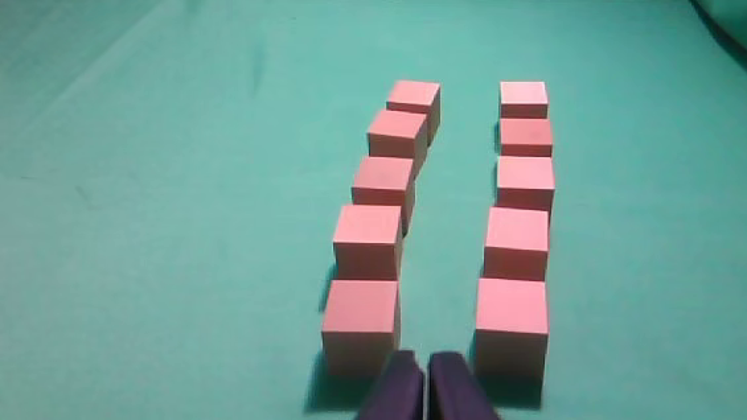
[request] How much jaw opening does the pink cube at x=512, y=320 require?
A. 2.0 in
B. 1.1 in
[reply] B
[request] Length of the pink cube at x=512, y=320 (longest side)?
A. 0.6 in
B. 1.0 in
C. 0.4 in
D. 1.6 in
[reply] D
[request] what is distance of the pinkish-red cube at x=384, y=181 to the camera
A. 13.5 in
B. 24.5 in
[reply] A
